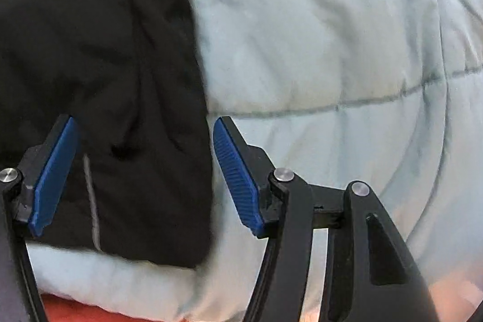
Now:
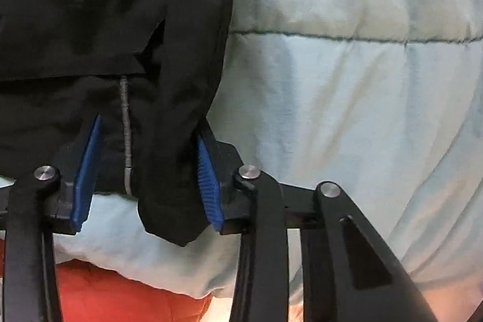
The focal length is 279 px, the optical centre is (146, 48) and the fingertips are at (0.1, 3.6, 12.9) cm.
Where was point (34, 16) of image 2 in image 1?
[5, 96]
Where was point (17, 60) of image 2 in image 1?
out of view
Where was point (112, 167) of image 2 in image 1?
[82, 228]
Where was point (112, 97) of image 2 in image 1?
[77, 171]
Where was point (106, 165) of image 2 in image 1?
[78, 227]
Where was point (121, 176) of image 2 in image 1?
[90, 234]
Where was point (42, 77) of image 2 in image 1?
[18, 150]
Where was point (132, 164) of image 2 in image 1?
[100, 225]
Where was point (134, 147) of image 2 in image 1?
[101, 211]
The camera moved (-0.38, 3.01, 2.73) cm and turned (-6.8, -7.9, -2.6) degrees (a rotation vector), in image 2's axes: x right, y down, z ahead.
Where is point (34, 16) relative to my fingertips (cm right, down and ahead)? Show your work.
In image 1: (5, 96)
Lens distortion: too large to triangulate
Depth by eye: about 16.7 cm
Right of the camera: about -7.2 cm
Down from the camera: about -2.1 cm
Offset = (right, down, depth) - fingertips = (-7.2, -2.1, 16.7) - (0.1, 3.6, 12.9) = (-7.3, -5.7, 3.8) cm
Between the fingers? no
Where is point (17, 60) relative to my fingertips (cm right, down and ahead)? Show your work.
In image 1: out of view, so can't triangulate
Depth by eye: about 17.2 cm
Right of the camera: about -8.6 cm
Down from the camera: about 0.8 cm
Offset = (right, down, depth) - fingertips = (-8.6, 0.8, 17.2) - (0.1, 3.6, 12.9) = (-8.7, -2.8, 4.3) cm
Between the fingers? no
